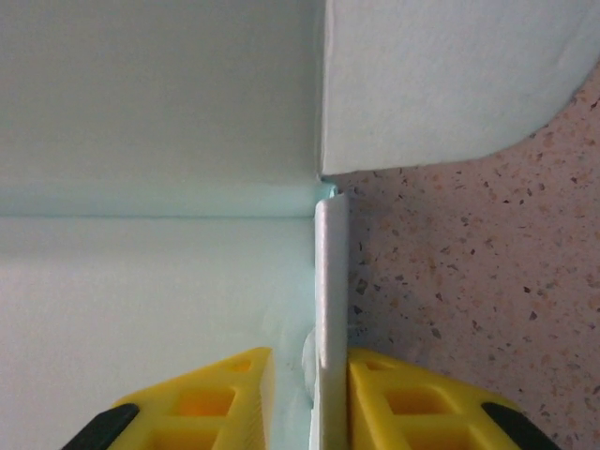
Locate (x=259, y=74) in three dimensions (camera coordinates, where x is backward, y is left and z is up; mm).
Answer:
(-125, 14, 53)

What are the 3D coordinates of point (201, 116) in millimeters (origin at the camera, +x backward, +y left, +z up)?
(-125, 34, 38)

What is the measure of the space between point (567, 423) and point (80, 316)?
16.3cm

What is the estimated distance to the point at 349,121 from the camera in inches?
4.73

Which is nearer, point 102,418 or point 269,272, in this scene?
point 102,418

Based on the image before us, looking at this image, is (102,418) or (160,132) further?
(160,132)

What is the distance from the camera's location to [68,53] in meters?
0.129

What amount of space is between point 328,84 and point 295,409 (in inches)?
4.19

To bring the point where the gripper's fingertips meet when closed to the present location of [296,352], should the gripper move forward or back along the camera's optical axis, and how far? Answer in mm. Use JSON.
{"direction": "forward", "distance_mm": 26}

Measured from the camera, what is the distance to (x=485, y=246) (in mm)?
119

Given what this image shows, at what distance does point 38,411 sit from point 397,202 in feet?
0.459

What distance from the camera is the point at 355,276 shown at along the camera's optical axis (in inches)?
4.78

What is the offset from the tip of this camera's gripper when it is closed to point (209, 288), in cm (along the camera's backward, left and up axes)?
(-2.9, 3.2, 1.5)

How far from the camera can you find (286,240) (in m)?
0.122

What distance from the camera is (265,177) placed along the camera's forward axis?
0.399ft

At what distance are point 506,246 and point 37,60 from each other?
0.572 feet

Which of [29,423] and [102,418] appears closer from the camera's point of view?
[102,418]

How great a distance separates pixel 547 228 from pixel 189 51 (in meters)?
0.134

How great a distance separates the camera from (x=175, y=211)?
12.4cm

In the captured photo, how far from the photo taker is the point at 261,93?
0.124 m

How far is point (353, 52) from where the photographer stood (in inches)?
4.78

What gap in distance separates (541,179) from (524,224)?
0.052ft

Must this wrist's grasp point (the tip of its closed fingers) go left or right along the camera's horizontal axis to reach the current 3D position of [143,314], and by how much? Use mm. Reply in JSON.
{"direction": "left", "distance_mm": 54}

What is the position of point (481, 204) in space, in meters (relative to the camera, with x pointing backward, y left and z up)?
(-0.120, -0.059, 0.008)

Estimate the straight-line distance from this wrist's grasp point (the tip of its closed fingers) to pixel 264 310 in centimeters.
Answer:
3.2
